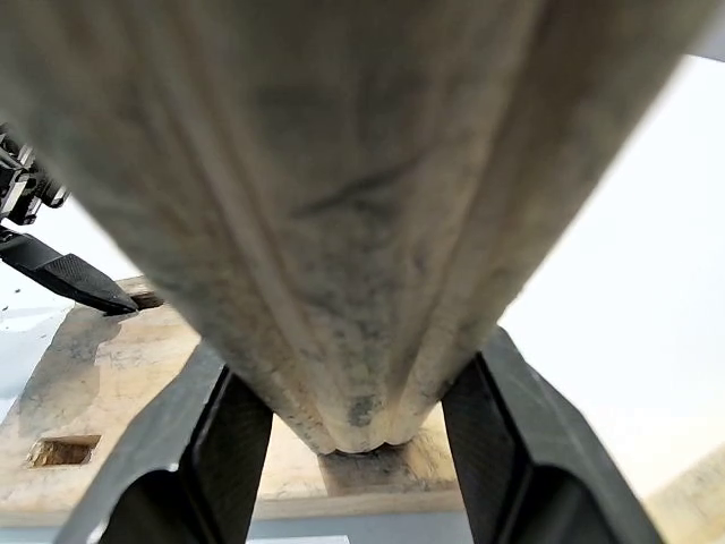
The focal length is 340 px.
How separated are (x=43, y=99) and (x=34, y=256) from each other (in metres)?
0.223

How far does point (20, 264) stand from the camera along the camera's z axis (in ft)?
0.607

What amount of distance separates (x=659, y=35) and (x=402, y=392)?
0.061m

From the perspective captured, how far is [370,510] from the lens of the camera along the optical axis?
4.26 inches

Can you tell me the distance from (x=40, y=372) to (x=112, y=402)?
6.3 centimetres

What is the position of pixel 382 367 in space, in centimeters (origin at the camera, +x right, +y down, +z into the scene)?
(0.4, 1.3, 6.1)

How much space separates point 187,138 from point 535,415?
0.063m

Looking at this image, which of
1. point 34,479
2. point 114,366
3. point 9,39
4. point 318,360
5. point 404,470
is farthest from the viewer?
point 114,366

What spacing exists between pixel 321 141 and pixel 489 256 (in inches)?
1.10

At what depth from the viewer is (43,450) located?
148 mm

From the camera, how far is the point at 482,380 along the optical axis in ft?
0.205

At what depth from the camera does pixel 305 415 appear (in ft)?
0.247

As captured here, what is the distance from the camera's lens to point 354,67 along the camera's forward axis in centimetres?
3.0

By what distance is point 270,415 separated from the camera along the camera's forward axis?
3.05 inches

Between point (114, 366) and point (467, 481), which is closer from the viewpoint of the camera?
point (467, 481)

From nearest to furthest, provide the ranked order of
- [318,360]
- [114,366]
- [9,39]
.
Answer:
1. [9,39]
2. [318,360]
3. [114,366]

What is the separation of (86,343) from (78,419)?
54 millimetres

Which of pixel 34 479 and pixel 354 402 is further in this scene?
pixel 34 479

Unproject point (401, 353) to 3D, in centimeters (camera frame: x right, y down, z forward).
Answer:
(0.7, 1.0, 5.9)

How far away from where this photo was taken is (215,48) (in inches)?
1.15

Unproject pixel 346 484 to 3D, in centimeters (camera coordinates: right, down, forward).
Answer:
(-0.4, 5.8, 10.5)

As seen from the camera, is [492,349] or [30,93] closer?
[30,93]

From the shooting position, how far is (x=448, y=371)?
66mm
